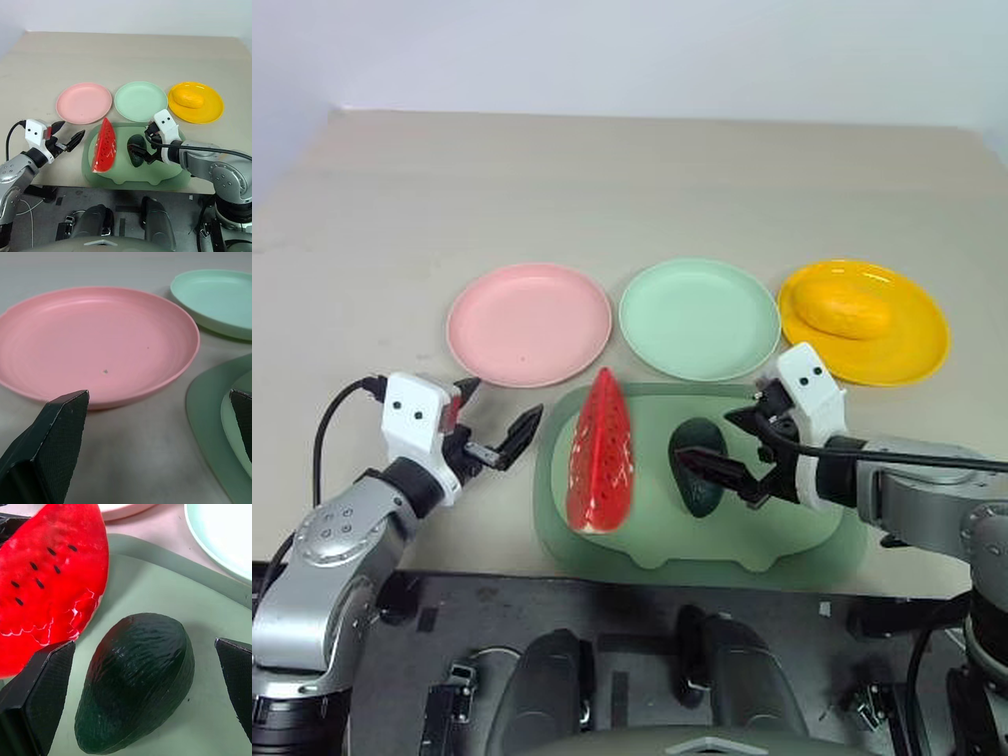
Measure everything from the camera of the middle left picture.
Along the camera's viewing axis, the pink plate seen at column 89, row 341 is two hundred twenty-four millimetres out.
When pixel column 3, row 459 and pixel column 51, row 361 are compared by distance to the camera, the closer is pixel column 3, row 459.
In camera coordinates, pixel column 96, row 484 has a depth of one hundred twenty-four millimetres.
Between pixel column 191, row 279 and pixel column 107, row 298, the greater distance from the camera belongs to pixel column 191, row 279.
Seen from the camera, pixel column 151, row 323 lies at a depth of two hundred forty-six millimetres.
